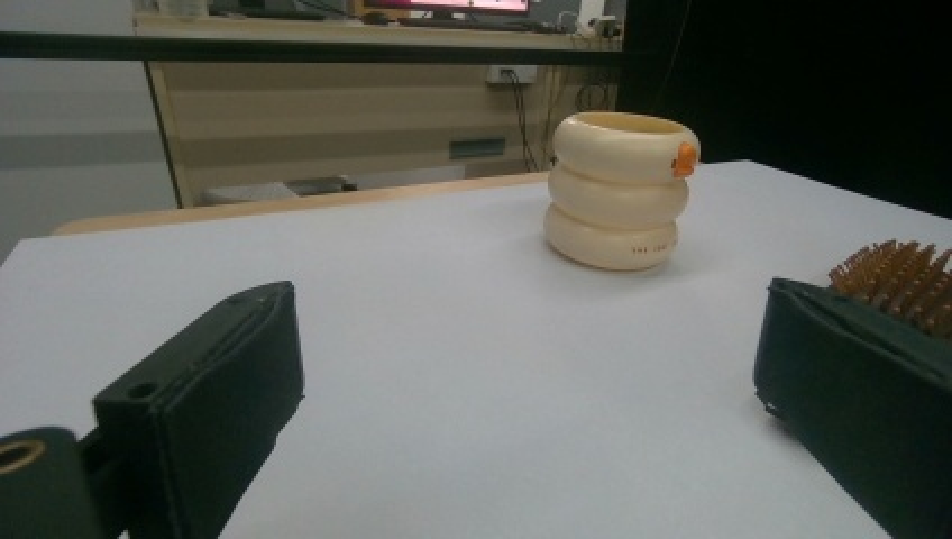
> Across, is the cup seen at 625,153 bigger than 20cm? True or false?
False
